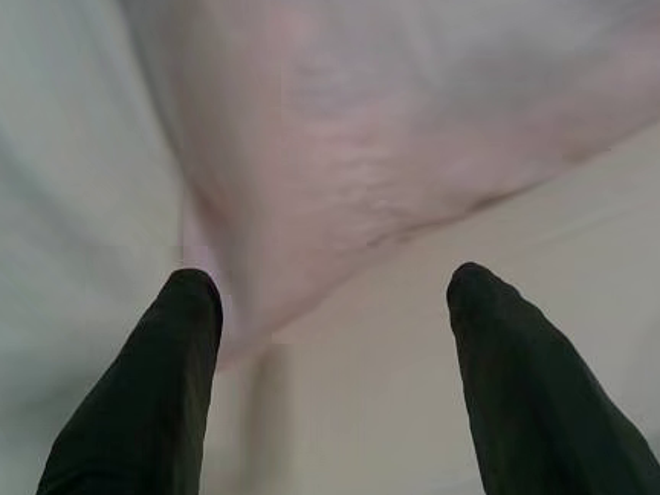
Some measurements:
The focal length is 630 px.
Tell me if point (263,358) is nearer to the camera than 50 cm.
Yes

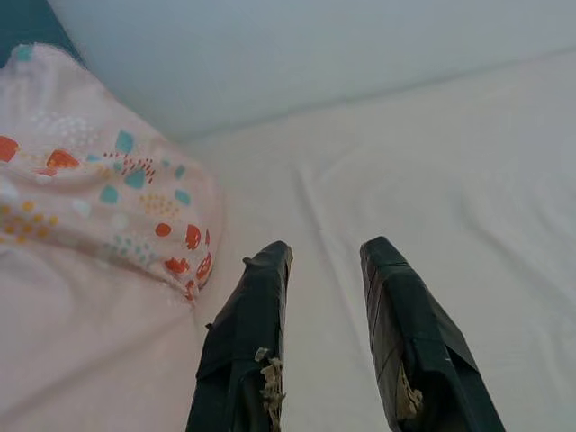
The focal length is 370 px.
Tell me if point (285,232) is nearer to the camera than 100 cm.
Yes

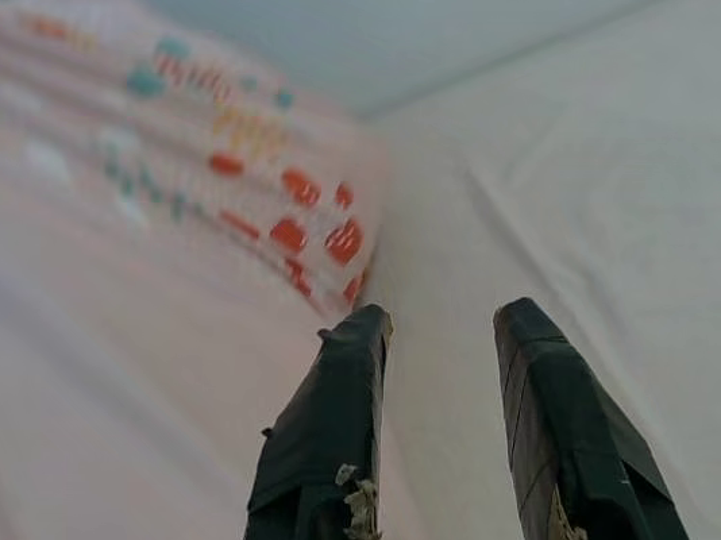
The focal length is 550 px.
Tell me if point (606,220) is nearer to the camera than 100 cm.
Yes

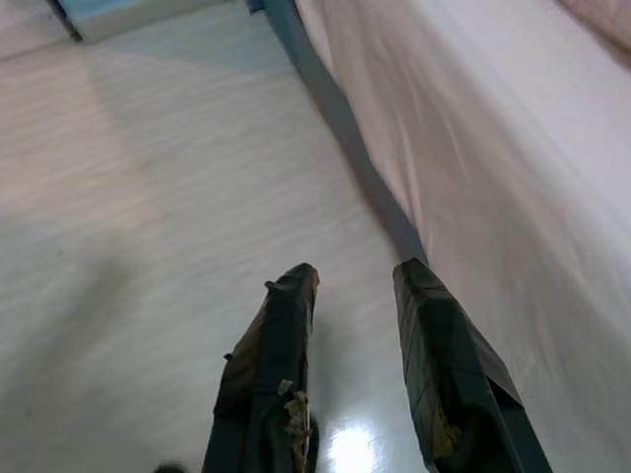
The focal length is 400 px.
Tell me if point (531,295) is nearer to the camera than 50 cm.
Yes

